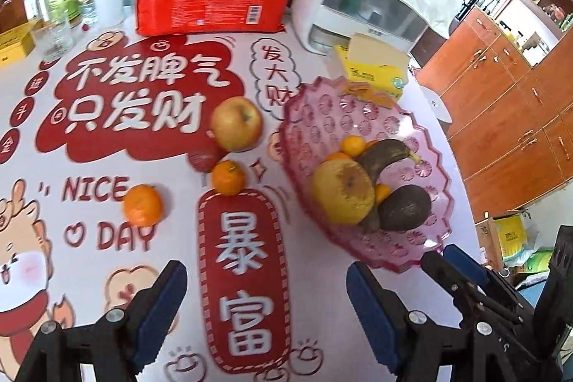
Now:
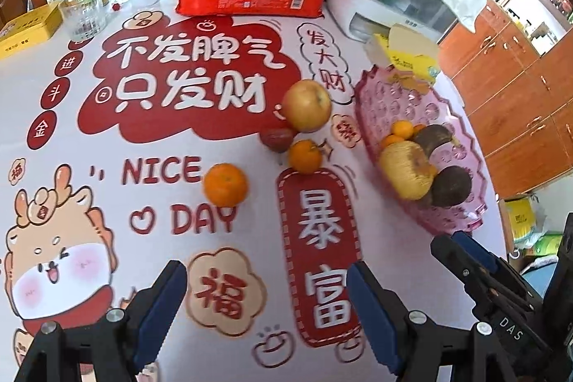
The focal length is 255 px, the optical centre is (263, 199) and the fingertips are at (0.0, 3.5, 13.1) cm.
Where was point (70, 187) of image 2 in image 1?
[23, 200]
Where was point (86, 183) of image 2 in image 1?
[35, 197]
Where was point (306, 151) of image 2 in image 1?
[226, 171]
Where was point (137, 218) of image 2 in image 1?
[71, 232]
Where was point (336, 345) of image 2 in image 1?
[254, 374]
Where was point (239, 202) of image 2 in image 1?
[157, 222]
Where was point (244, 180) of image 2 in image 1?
[161, 201]
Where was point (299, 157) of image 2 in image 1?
[220, 178]
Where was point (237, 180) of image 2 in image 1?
[150, 202]
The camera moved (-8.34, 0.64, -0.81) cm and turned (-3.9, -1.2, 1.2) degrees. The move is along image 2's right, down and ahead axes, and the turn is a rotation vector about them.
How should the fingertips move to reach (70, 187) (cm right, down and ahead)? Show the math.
In image 1: (23, 200)
Lens distortion: too large to triangulate
Depth: about 23.6 cm
Right of the camera: about -22.6 cm
Down from the camera: about -1.3 cm
From the fingertips = (right, down, depth) - fingertips = (-22.6, -1.3, 23.6) - (0.0, 3.5, 13.1) = (-22.6, -4.8, 10.5) cm
If I closed now, would that point be between the fingertips? no
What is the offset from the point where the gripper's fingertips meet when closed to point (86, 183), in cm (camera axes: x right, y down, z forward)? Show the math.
In image 1: (35, 197)
Lens distortion: too large to triangulate
Depth: about 24.2 cm
Right of the camera: about -20.5 cm
Down from the camera: about -1.8 cm
From the fingertips = (right, down, depth) - fingertips = (-20.5, -1.8, 24.2) - (0.0, 3.5, 13.1) = (-20.5, -5.3, 11.1) cm
If I closed now, would that point be between the fingertips? no
